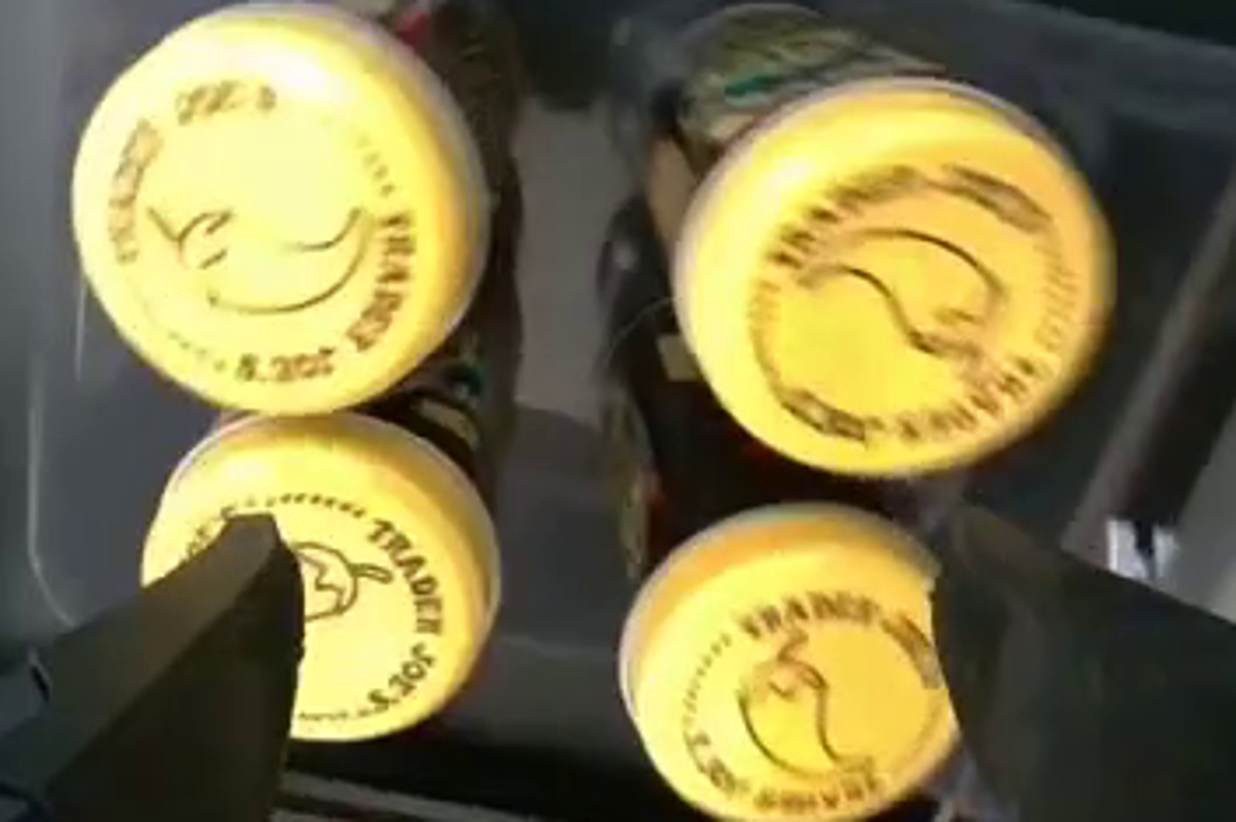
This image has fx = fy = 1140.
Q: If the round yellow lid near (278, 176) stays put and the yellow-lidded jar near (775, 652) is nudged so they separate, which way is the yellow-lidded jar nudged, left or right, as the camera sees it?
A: right
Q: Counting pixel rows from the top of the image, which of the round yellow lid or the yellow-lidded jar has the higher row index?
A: the yellow-lidded jar
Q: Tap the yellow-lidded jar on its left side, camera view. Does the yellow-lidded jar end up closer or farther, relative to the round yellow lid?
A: farther
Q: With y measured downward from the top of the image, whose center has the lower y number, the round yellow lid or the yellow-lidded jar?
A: the round yellow lid
